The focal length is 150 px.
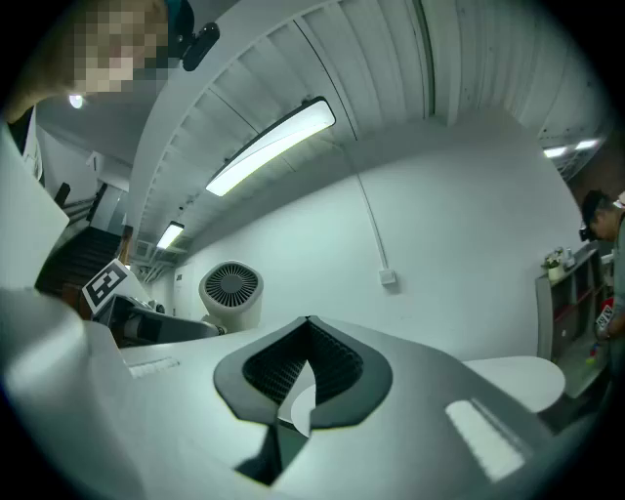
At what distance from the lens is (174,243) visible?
284.0 centimetres

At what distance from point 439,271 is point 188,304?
3.781 meters

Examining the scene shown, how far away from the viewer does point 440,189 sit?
2.567ft

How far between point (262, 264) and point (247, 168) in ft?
2.956

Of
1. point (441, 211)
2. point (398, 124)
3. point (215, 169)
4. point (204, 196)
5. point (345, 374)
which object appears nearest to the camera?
point (345, 374)

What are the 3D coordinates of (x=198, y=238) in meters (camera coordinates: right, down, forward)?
(-2.397, -0.208, 2.679)

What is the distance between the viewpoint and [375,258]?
0.929 metres

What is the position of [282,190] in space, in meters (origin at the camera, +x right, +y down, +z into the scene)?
(-0.328, -0.646, 1.573)

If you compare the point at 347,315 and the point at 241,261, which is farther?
the point at 241,261

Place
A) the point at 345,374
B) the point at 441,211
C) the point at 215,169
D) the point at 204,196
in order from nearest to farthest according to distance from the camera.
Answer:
the point at 345,374 → the point at 441,211 → the point at 215,169 → the point at 204,196

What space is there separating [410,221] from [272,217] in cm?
128.1

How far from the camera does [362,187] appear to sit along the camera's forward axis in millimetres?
1087

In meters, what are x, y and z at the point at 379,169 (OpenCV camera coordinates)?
(0.541, -0.638, 1.047)

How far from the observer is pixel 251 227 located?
1.717m

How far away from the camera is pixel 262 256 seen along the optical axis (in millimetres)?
1487

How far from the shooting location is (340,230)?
1104 millimetres

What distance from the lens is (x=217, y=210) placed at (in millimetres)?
2083

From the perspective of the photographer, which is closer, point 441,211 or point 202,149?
point 441,211

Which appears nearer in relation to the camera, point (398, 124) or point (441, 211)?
point (441, 211)

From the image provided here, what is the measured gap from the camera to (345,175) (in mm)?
1198

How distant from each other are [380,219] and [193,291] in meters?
3.232

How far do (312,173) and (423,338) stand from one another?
1614 mm

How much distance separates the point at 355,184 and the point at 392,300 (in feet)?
2.988
